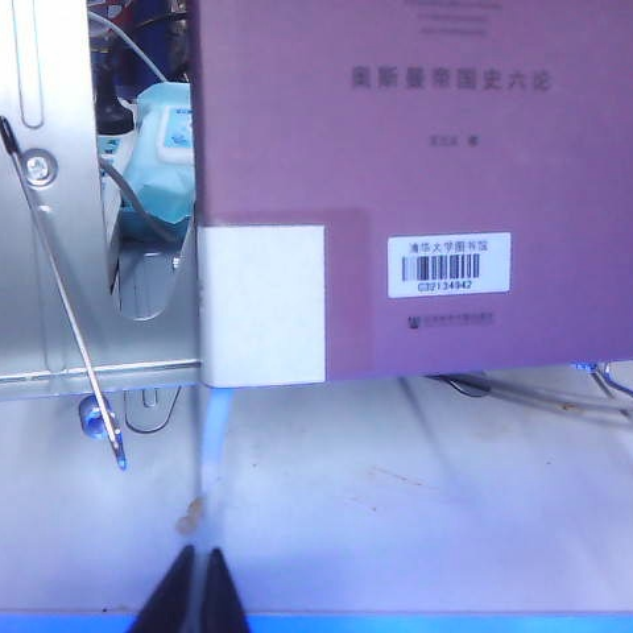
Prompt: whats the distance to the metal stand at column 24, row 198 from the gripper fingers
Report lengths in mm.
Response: 116

